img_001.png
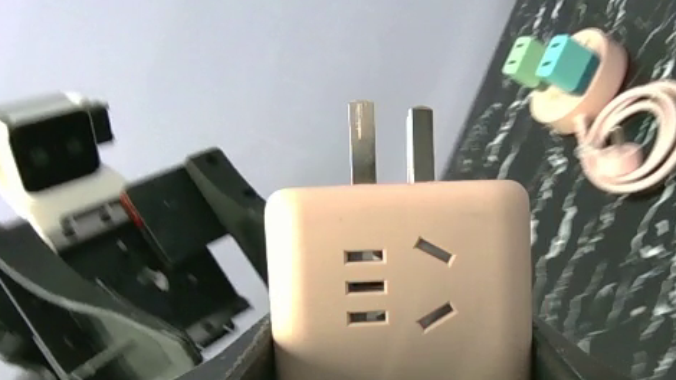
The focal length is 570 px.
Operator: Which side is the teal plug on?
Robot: right
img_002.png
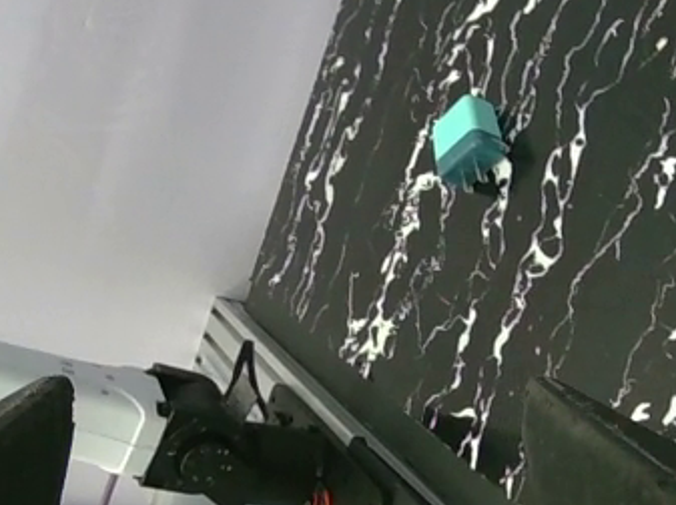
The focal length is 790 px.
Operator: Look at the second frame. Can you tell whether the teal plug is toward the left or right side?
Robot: right
